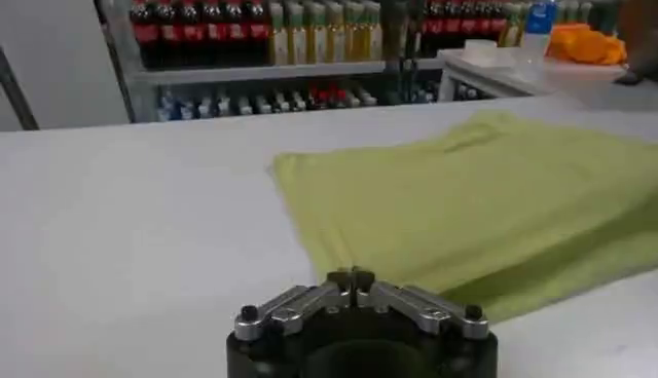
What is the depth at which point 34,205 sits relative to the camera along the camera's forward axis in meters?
0.354

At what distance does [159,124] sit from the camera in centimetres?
55.8

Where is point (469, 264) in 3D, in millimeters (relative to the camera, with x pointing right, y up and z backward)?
(115, -59, -280)

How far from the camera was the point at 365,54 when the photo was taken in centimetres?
130.8

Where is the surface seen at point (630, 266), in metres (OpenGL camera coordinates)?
(0.250, -0.061, -0.280)

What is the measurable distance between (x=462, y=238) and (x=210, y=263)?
8.75 inches

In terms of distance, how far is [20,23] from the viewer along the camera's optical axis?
1457 millimetres

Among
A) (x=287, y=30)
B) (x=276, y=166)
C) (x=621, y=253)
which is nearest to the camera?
(x=621, y=253)

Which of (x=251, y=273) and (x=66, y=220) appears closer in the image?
(x=251, y=273)

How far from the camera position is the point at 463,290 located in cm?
25.8

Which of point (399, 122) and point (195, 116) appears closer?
point (399, 122)

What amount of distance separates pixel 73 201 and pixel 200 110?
952 mm

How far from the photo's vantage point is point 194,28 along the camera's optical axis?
3.665 feet

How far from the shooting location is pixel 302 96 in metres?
1.422

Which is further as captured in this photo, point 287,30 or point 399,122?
point 287,30

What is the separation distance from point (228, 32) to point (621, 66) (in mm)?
1219

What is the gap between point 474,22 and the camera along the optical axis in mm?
1362

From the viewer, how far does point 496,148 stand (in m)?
0.483

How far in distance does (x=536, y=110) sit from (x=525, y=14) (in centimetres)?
106.0

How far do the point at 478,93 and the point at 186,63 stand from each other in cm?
116.0

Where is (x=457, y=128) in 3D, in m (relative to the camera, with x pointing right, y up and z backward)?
(0.199, 0.101, -0.532)

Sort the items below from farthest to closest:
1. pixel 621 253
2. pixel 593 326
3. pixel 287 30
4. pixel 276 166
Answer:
1. pixel 287 30
2. pixel 276 166
3. pixel 621 253
4. pixel 593 326

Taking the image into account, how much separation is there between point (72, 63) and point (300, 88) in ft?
3.565
